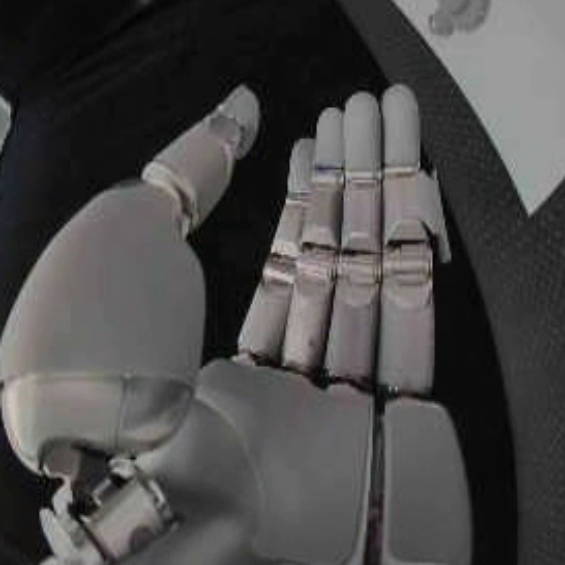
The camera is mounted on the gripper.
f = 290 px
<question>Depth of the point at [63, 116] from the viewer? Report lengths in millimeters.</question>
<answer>Somewhere near 1010 mm.</answer>
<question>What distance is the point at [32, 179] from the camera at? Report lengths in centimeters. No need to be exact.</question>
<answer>Roughly 96 cm from the viewpoint.</answer>
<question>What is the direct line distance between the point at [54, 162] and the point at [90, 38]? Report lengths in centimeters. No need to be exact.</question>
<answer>Approximately 62 cm.</answer>
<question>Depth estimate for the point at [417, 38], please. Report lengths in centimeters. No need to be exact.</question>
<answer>Approximately 27 cm.</answer>
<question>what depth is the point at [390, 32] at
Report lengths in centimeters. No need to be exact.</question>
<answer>The depth is 33 cm.</answer>
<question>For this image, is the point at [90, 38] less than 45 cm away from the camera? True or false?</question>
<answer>False.</answer>
